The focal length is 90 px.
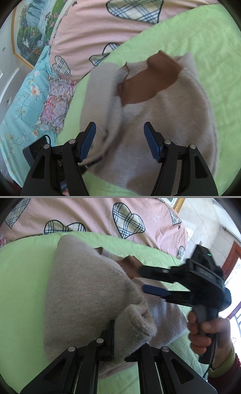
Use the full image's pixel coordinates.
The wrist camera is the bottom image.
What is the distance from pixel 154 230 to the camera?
406 millimetres

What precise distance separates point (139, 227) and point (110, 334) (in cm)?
48.8

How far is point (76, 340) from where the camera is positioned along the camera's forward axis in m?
0.104

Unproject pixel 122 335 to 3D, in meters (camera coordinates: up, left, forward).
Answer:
(-0.031, -0.003, 0.074)

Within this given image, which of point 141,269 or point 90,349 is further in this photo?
point 141,269

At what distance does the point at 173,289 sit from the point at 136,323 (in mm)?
324

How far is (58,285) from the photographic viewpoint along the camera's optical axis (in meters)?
0.108

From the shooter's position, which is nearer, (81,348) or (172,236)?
(81,348)

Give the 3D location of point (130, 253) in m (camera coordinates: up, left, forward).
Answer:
(0.195, -0.051, 0.363)

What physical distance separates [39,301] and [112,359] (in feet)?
0.514

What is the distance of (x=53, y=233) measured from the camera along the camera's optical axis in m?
0.239

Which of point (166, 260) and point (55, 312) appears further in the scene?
point (166, 260)

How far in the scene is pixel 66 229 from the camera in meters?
0.261

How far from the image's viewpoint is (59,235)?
243 millimetres

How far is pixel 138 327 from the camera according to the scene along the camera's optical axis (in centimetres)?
6.6

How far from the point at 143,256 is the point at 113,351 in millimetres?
427

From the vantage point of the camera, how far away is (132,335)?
0.068 metres

